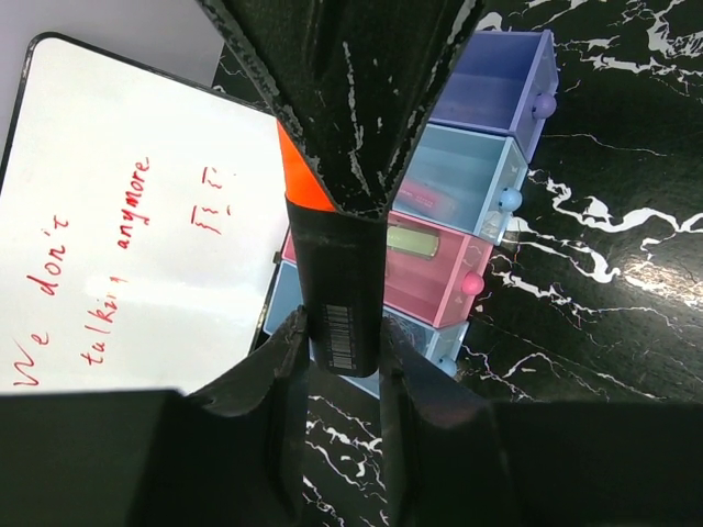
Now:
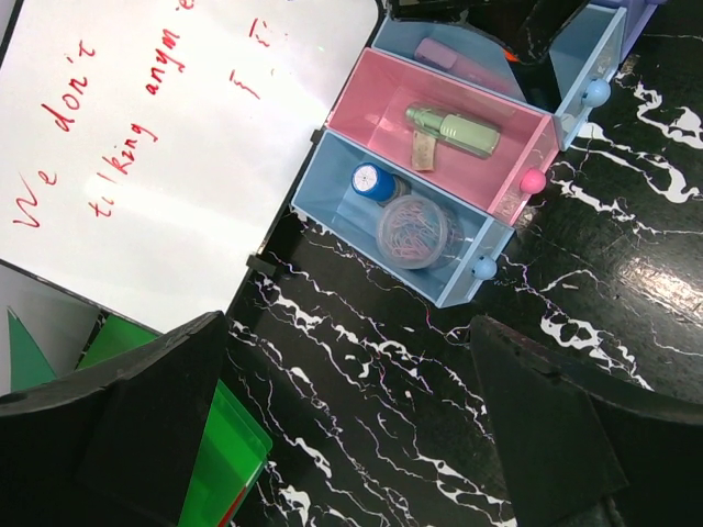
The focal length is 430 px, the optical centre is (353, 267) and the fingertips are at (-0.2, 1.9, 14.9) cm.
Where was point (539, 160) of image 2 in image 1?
[473, 266]
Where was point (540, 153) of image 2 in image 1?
[469, 263]
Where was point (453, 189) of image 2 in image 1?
[402, 301]
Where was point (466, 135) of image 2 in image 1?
[409, 242]
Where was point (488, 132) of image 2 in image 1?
[427, 237]
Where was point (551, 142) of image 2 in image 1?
[481, 246]
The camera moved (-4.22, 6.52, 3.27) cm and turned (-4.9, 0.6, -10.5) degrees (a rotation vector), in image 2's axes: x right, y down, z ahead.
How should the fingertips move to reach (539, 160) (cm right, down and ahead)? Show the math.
In image 1: (473, 266)
Lens distortion: small
With the camera's turn undone = (473, 266) rotated by (4.9, -0.6, 10.5) degrees = (470, 251)
Disparity in y = 251 - 160 = 91 px
Pixels from centre = 251 - 267 = -16 px
Depth = (focal length × move down - pixels from centre × move ahead) / disparity = (430 × 6.52 - (-16) × 3.27) / 91 = (2803.6 - (-52.32)) / 91 = 2855.92 / 91 = 31.4 cm
Right of the camera ≈ 13.7 cm
Down from the camera ≈ -7.8 cm
From the fingertips = (right, down, depth) - fingertips = (13.7, -7.8, 31.4) - (-0.2, 1.9, 14.9) = (13.9, -9.7, 16.5) cm
Between the fingers? no
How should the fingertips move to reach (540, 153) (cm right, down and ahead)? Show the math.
In image 1: (469, 263)
Lens distortion: small
With the camera's turn undone = (469, 263) rotated by (4.9, -0.6, 10.5) degrees = (467, 247)
Disparity in y = 247 - 153 = 94 px
Pixels from centre = 247 - 267 = -20 px
Depth = (focal length × move down - pixels from centre × move ahead) / disparity = (430 × 6.52 - (-20) × 3.27) / 94 = (2803.6 - (-65.4)) / 94 = 2869 / 94 = 30.5 cm
Right of the camera ≈ 13.5 cm
Down from the camera ≈ -8.2 cm
From the fingertips = (right, down, depth) - fingertips = (13.5, -8.2, 30.5) - (-0.2, 1.9, 14.9) = (13.7, -10.1, 15.6) cm
Between the fingers? no
